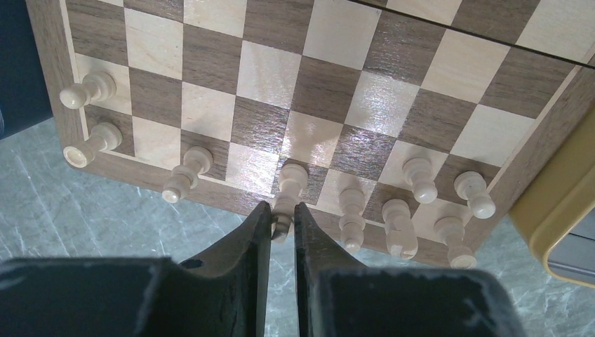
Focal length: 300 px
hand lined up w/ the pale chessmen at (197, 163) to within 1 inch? no
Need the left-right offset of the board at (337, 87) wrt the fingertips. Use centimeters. 2.7 centimeters right
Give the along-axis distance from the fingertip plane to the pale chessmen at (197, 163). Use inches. approximately 1.4 inches
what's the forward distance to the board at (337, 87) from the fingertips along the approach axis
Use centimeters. approximately 5.2 centimeters
